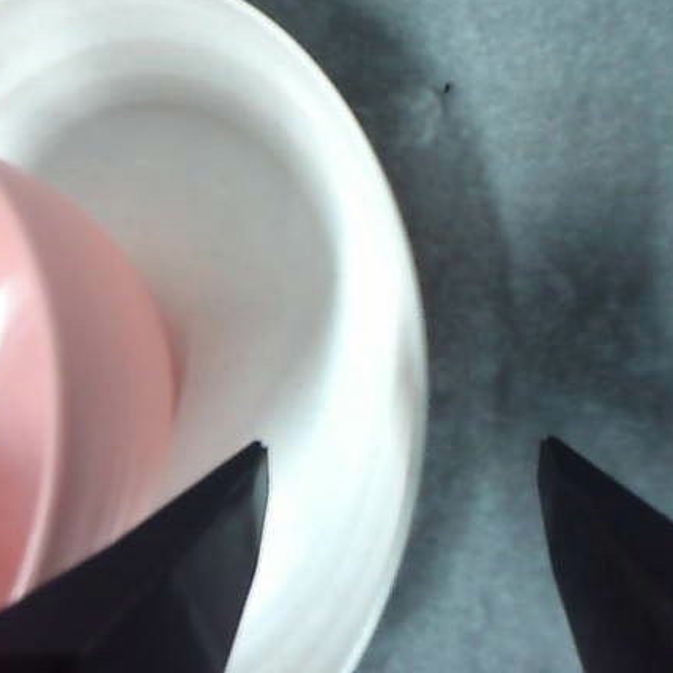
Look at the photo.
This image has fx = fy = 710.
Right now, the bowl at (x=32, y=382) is 127 millimetres from the gripper tips.
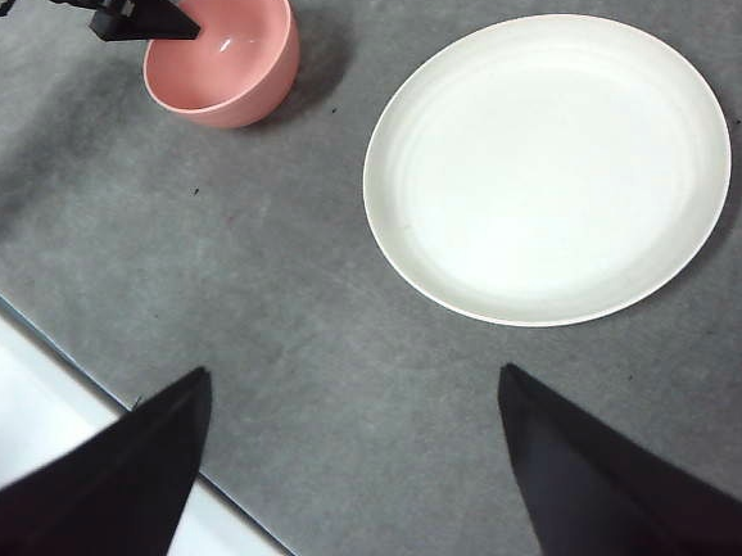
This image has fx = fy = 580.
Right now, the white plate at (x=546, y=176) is 265 millimetres from the gripper tips.
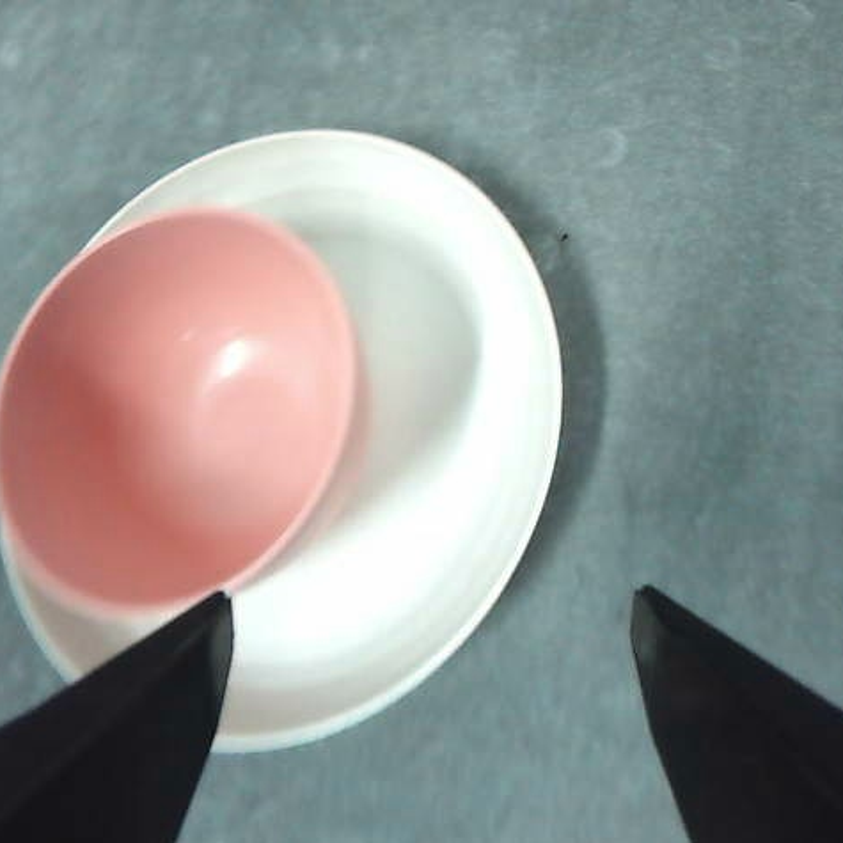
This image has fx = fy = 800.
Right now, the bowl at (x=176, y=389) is 198 millimetres from the gripper tips.
